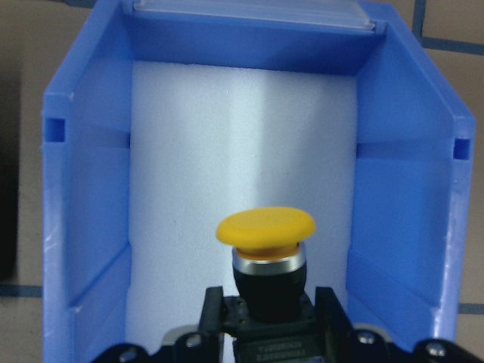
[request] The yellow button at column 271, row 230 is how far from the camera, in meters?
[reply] 0.145 meters
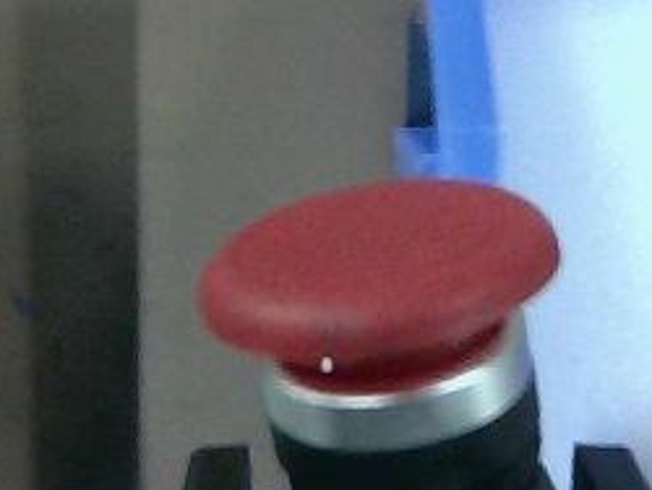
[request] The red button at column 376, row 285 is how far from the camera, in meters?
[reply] 0.131 meters
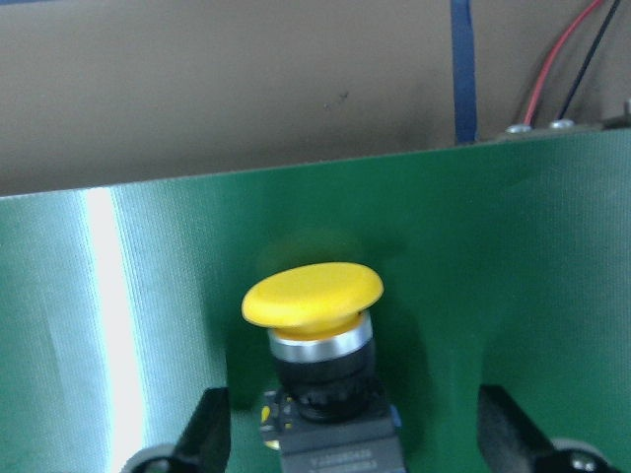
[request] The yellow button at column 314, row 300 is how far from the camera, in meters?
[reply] 0.130 meters
